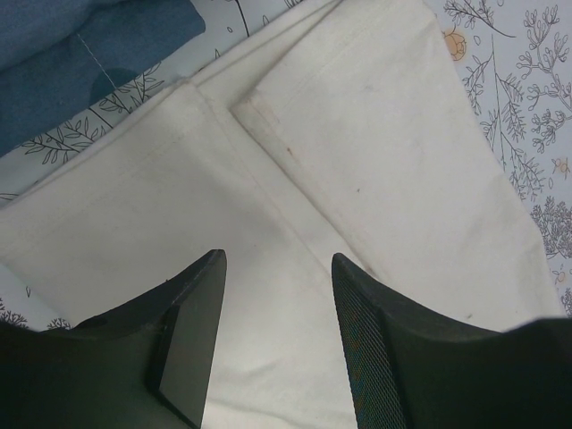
1. On which side, left or right, of the fingers is the blue cloth at (126, 36)?
left
2. How much does the wrist need to advance for the fingertips to be even with the blue cloth at (126, 36), in millimeters?
66
